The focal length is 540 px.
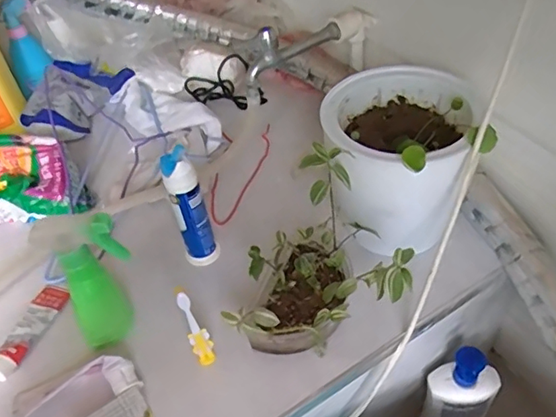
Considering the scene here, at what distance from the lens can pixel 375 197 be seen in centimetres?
59.5

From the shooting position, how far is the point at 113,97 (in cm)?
97.1

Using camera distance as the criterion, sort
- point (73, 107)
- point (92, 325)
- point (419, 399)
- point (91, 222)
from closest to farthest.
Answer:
point (91, 222) < point (92, 325) < point (419, 399) < point (73, 107)

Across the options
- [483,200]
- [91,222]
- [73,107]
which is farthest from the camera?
[73,107]

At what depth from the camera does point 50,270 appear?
69.8 cm

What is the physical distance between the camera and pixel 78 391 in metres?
0.573

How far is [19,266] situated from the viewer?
0.673 metres

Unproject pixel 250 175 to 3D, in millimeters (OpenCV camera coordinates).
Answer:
(-41, -50, 805)

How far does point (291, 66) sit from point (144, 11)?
290 mm

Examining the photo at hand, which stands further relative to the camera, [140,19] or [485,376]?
[140,19]

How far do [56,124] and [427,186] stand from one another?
0.632 metres

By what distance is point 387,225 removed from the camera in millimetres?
625

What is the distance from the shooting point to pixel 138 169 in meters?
0.821

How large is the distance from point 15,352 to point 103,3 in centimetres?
61.2

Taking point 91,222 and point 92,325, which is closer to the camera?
point 91,222

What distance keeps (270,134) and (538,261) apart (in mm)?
435

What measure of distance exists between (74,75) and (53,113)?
0.327ft

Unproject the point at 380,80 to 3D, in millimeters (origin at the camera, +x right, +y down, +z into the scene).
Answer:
(125, -156, 652)

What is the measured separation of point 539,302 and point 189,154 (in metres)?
0.525

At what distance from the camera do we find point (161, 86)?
100.4 cm

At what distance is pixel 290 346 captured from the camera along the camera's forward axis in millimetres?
576

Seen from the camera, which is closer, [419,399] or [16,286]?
[16,286]

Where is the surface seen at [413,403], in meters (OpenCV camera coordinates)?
(0.195, 0.281, 0.770)
